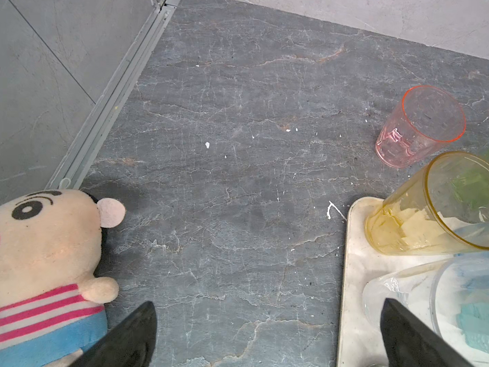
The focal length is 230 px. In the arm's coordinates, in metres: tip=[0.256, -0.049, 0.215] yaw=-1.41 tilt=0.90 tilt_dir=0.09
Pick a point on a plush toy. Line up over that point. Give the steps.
Plush toy: at (24, 257)
Spot straight below the gripper: (255, 306)
Error right in the image: about -0.206 m
Error up in the image: about 0.037 m
Image right, in the arm's axes = (cos(yaw), sin(yaw)) = (cos(-1.41), sin(-1.41)) = (0.160, -0.987)
Image up, in the arm's axes = (-sin(yaw), cos(yaw)) = (0.987, 0.160)
Move = error right * image right + error up * image up = -0.206 * (0.160, -0.987) + 0.037 * (0.987, 0.160) = (0.004, 0.209) m
New position = tip + move = (0.256, -0.049) + (0.004, 0.209) = (0.260, 0.160) m
Distance to move = sqrt(0.004^2 + 0.209^2) = 0.209 m
Lined up before the move (within 0.02 m)? 0.209 >= 0.02, so no
